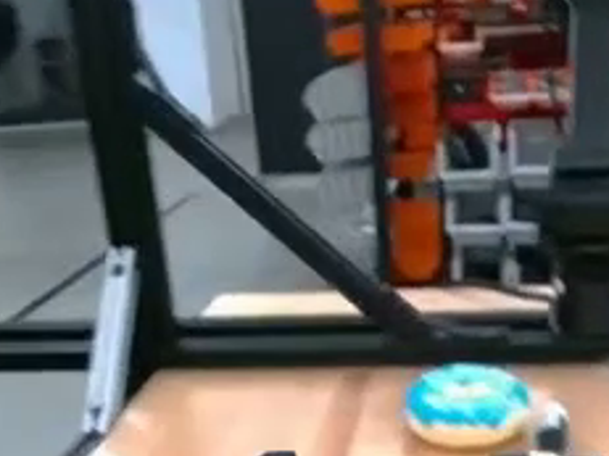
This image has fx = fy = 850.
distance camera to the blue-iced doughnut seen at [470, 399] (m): 0.56
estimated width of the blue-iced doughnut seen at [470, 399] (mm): 79
